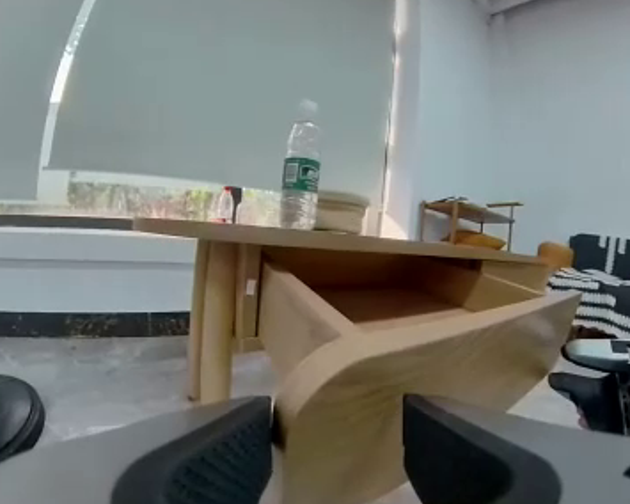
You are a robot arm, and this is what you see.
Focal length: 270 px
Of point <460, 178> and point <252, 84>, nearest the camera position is point <252, 84>.
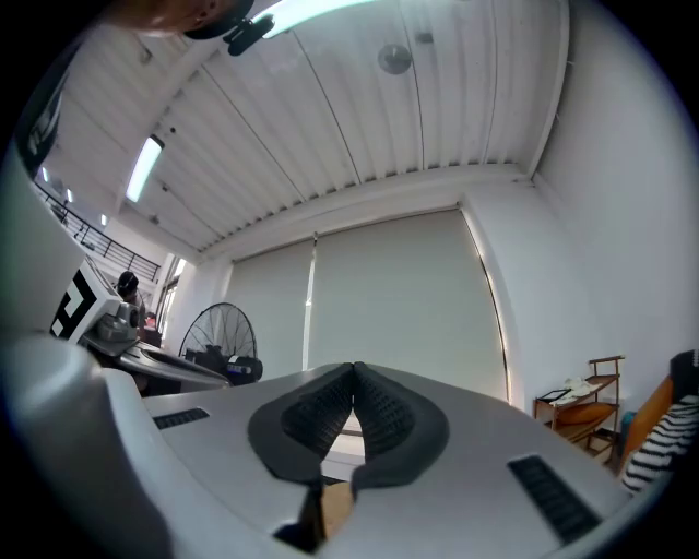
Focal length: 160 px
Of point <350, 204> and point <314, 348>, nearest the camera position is point <314, 348>.
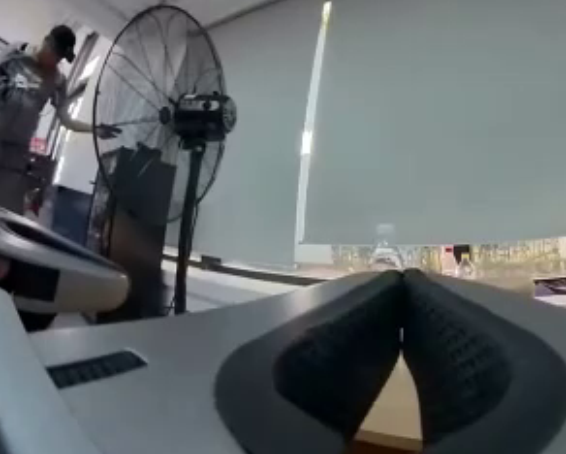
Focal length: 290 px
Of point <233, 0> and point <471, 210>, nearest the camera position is point <471, 210>.
